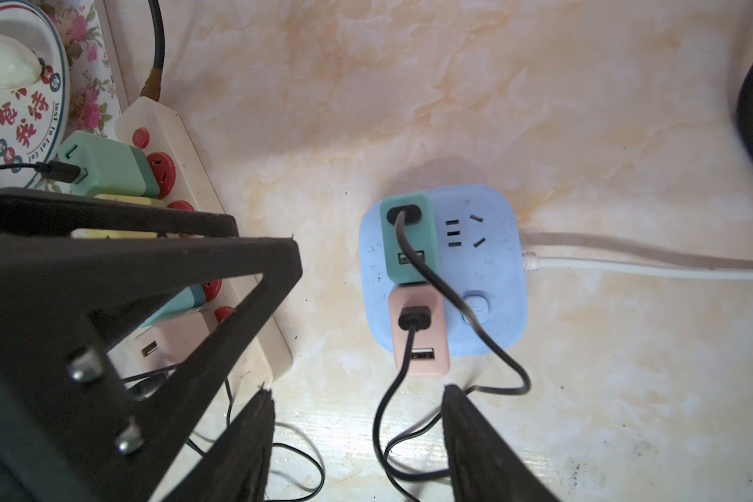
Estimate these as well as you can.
> From fingertips to the blue socket block at (488,263), what's the distance, in inches?
5 inches
